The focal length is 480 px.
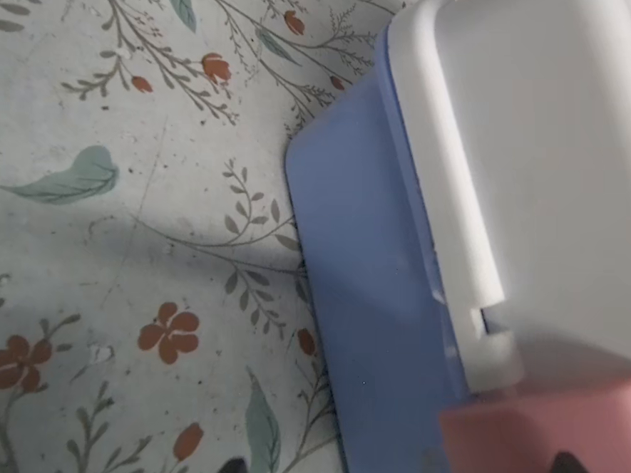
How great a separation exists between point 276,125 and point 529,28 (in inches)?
4.48

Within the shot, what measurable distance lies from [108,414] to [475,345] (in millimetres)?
97

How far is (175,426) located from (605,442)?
0.371 ft

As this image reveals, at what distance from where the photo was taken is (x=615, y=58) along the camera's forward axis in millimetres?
95

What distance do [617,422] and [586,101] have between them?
0.063 m

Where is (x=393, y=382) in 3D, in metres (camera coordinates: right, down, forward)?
(0.025, 0.042, 0.149)

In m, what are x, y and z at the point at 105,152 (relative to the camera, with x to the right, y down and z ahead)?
(-0.061, -0.024, 0.157)

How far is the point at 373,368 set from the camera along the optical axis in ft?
0.514

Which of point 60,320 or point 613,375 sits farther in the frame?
point 60,320

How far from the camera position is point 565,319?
0.338 feet

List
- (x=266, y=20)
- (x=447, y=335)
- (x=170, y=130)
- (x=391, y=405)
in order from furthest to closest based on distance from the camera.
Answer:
1. (x=266, y=20)
2. (x=170, y=130)
3. (x=391, y=405)
4. (x=447, y=335)

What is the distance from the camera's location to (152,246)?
0.518ft

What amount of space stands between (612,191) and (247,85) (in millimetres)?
143

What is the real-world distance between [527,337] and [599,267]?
2.3cm

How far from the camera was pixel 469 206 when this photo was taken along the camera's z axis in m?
0.117

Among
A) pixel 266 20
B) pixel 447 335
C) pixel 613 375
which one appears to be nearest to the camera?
pixel 613 375

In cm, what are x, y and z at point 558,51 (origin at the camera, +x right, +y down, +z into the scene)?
(5.7, -4.0, 10.2)

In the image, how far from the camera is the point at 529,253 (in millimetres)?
108

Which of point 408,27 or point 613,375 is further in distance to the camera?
point 408,27

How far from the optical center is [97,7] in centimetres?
16.8

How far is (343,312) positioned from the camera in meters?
0.167

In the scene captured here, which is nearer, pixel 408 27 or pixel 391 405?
pixel 408 27

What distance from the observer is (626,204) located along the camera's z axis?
0.304 ft
